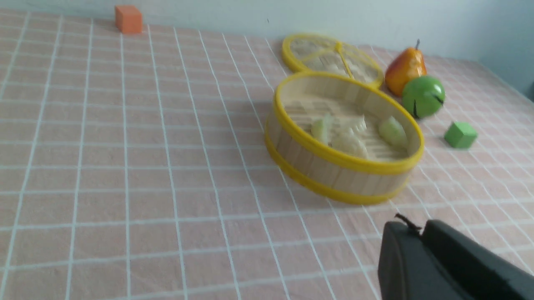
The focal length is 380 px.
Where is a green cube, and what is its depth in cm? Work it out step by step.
Pixel: (460, 134)
Endpoints: (452, 147), (468, 124)
Size in the image = sqrt((468 - 452)^2 + (147 - 124)^2) = 28 px
Real size ≈ 5.4 cm
Distance from the camera = focal length * real size / size in the image = 380 * 5.4 / 28 = 73.3 cm
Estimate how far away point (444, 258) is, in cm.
9.6
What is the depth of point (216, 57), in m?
0.747
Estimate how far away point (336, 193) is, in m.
0.485
